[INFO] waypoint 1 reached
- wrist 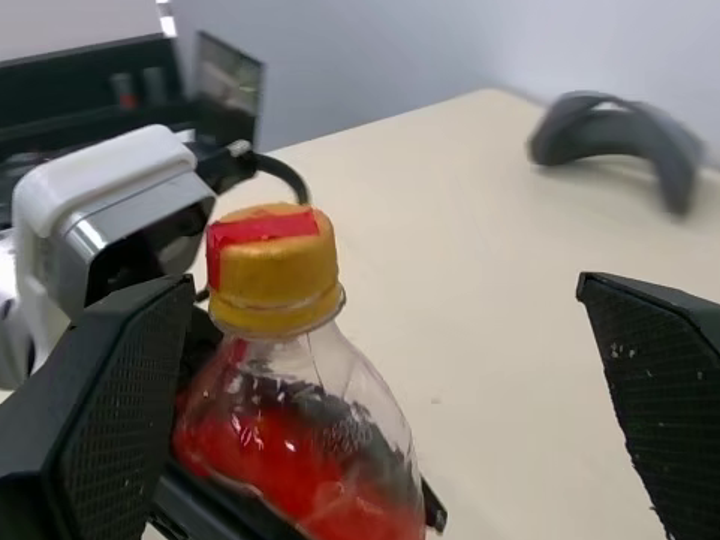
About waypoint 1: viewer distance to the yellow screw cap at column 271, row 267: 4.5 inches
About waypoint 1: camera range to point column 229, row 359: 5.3 inches
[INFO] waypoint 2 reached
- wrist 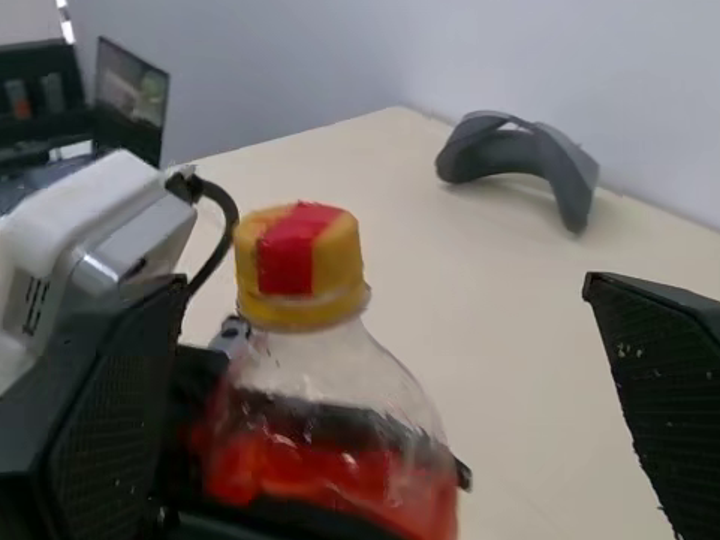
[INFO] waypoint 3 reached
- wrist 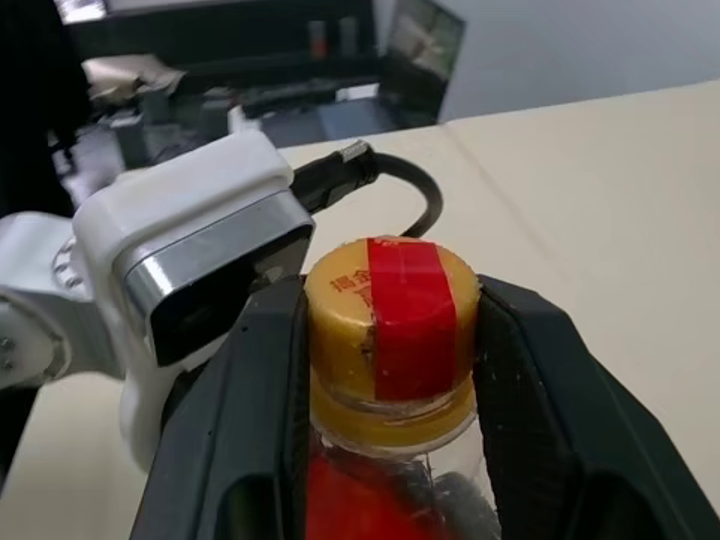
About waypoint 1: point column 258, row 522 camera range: 5.0 inches
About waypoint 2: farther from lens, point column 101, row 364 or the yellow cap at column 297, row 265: the yellow cap at column 297, row 265
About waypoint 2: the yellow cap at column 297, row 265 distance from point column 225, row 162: 25.6 inches
